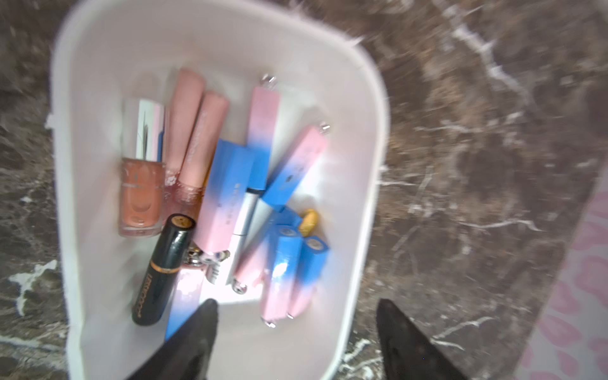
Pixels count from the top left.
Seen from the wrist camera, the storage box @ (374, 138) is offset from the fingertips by 5.0 cm to the right.
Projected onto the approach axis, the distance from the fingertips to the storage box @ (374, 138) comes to 7.6 cm.
